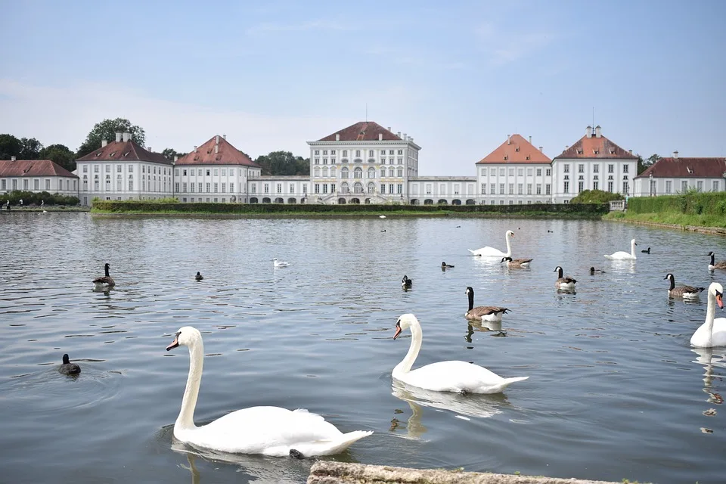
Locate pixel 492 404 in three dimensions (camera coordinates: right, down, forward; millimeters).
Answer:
(1416, 1779, 7766)

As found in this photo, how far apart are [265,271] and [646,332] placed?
41.5 ft

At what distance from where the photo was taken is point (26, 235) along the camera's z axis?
39.8 m

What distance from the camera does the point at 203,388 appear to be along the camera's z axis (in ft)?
27.3

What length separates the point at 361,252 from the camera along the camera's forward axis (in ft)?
96.1

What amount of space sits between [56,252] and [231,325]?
1880cm

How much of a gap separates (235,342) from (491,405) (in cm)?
463

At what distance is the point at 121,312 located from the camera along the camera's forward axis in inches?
542

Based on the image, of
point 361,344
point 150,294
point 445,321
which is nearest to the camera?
point 361,344

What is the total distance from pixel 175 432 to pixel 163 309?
26.1 feet

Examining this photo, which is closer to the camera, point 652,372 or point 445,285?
point 652,372

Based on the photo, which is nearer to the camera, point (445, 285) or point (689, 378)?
point (689, 378)

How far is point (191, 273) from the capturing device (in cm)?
2103

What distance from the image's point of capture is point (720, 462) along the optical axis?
6.08 meters

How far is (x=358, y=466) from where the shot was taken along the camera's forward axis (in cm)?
463

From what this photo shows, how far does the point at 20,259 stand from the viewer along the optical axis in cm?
2505

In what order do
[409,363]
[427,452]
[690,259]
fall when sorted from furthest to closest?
[690,259]
[409,363]
[427,452]

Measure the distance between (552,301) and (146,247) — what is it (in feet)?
67.6

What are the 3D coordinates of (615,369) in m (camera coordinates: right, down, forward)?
(3.32, 1.67, 9.34)

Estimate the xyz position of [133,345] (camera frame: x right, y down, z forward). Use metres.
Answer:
(-3.44, 1.56, 10.65)

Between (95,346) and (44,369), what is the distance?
1385 millimetres

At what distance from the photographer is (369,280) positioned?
64.0 feet

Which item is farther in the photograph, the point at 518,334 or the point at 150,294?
the point at 150,294
